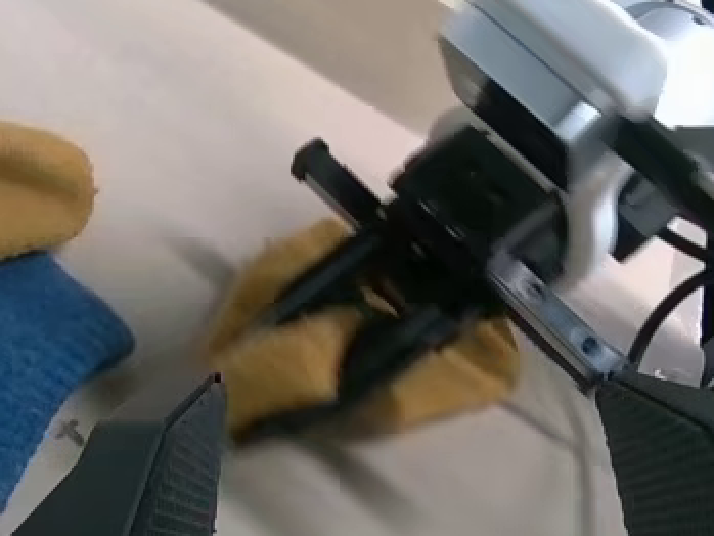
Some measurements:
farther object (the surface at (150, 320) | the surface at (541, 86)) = surface at (150, 320)
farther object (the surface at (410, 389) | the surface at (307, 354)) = surface at (410, 389)
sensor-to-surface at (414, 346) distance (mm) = 227
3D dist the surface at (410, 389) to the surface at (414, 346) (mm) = 31
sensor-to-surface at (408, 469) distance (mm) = 237
